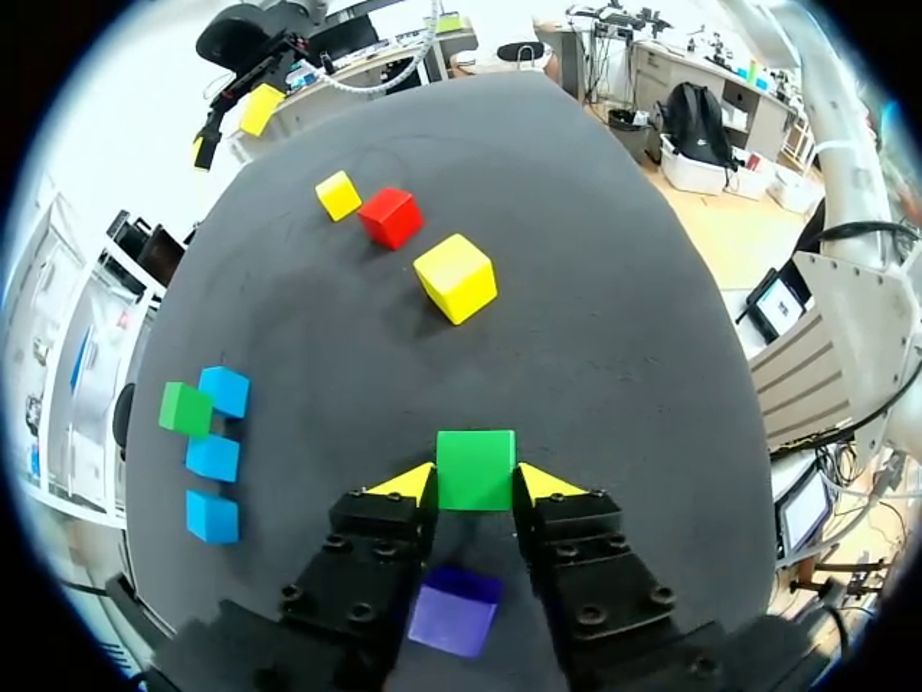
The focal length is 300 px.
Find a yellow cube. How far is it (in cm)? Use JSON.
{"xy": [457, 278], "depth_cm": 14.1}
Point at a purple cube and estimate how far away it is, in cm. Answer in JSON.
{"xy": [454, 610], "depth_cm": 8.2}
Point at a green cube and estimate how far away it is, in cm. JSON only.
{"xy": [476, 467], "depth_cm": 10.2}
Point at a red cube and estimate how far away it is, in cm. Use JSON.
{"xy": [391, 216], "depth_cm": 17.8}
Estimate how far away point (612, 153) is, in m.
0.22
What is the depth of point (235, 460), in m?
0.15
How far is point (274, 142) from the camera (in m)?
2.02
